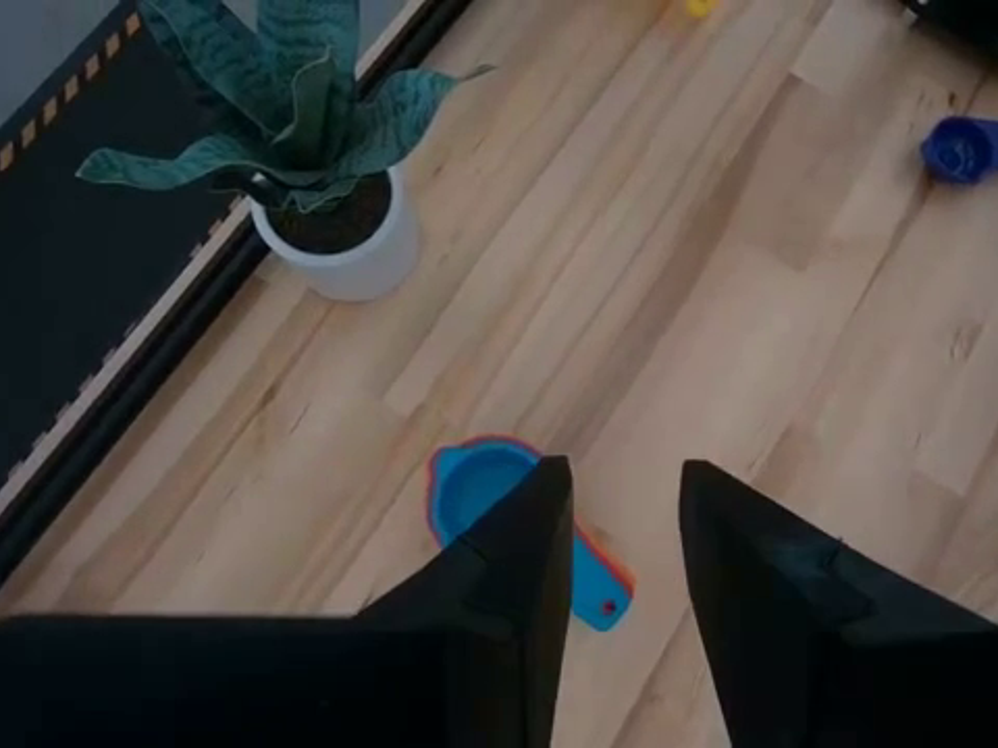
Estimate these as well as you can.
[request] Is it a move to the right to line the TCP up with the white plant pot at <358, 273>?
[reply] no
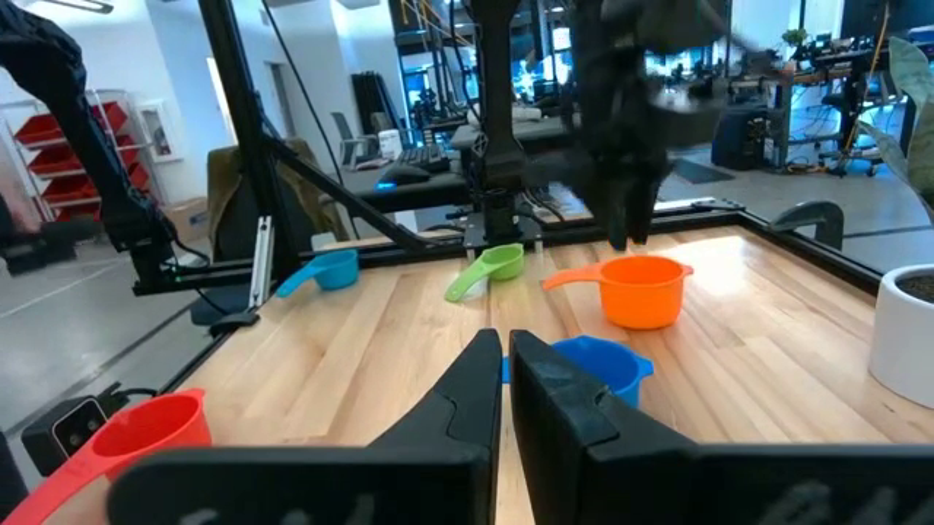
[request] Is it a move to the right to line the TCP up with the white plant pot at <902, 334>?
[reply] yes
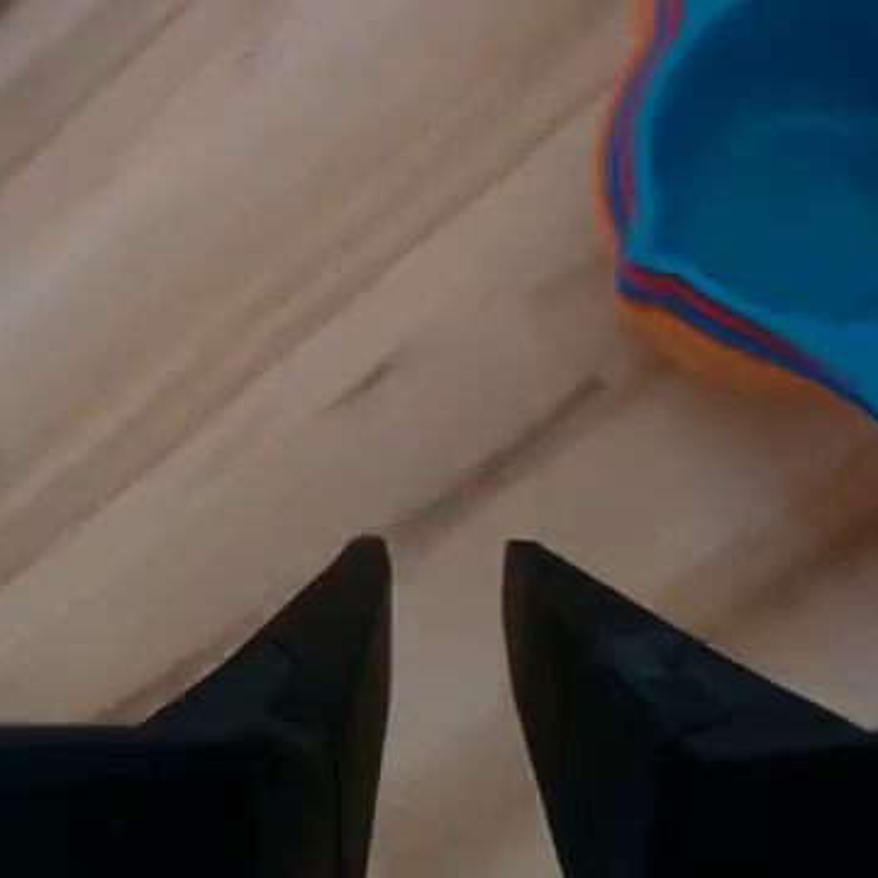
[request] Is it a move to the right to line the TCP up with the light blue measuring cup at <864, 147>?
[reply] yes
